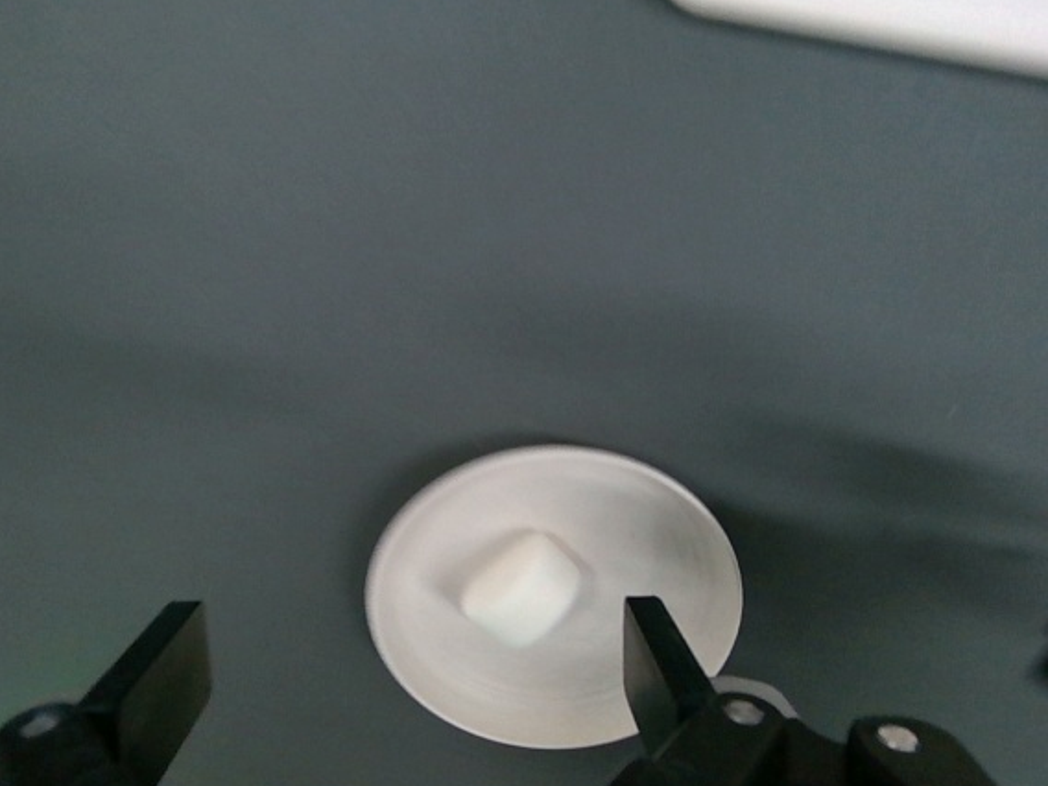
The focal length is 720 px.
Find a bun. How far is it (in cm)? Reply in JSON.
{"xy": [523, 585], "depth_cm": 39.4}
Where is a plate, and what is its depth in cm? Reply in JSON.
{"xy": [423, 633], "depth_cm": 39.7}
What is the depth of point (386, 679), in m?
0.43
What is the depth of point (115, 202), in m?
0.34
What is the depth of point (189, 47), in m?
0.31
